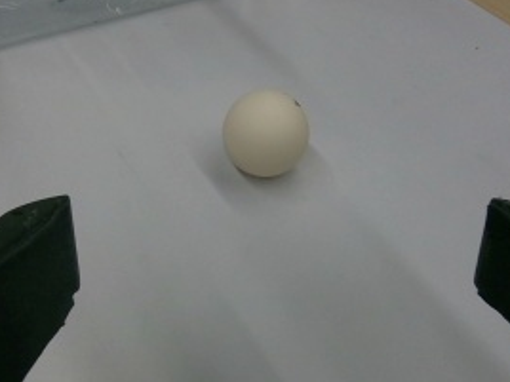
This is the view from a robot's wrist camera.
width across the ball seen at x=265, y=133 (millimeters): 38
